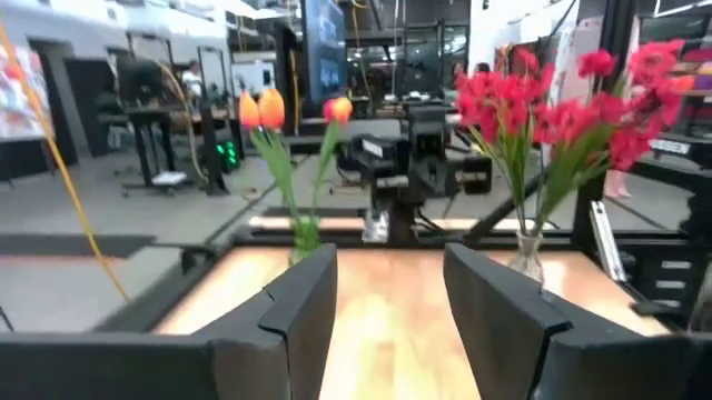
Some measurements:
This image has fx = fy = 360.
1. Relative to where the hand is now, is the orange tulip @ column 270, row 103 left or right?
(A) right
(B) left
B
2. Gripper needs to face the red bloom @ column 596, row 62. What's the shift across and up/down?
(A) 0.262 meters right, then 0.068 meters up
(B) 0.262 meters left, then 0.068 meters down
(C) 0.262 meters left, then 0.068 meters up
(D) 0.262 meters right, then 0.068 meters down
A
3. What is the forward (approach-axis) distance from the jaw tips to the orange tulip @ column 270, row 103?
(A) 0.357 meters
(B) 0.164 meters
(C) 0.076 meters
A
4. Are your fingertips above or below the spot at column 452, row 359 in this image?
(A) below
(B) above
B
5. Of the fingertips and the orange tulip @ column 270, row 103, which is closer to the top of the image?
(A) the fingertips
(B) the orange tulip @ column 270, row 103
B
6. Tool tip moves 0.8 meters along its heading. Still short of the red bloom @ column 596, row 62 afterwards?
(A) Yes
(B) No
B
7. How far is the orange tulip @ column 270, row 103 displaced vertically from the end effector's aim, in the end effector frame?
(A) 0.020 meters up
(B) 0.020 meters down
A
